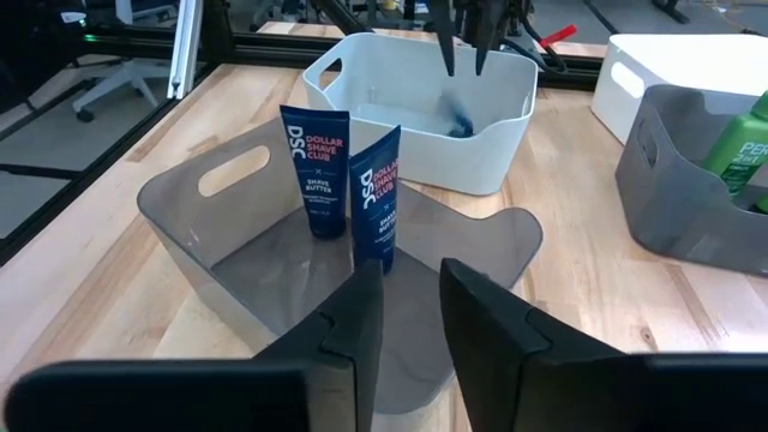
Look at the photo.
Need the left-right offset of the green bottle near x=737, y=156 wrt the fingertips. Use centimetres. No need to be exact. Write numbers in words.
Right: twenty-seven centimetres
remaining TCP advance to the grey tray near x=694, y=226? Use centimetres. No need to be exact. Write numbers in words.
Sixteen centimetres
how far is the green bottle near x=737, y=156 in front of gripper along the direction its pointing
Use centimetres. No need to be exact. Write numbers in words.
Twenty centimetres
How far must I translate sideways so my jaws align with the grey tray near x=694, y=226? Use centimetres. No need to be exact. Write numbers in words.
Right: twenty-one centimetres
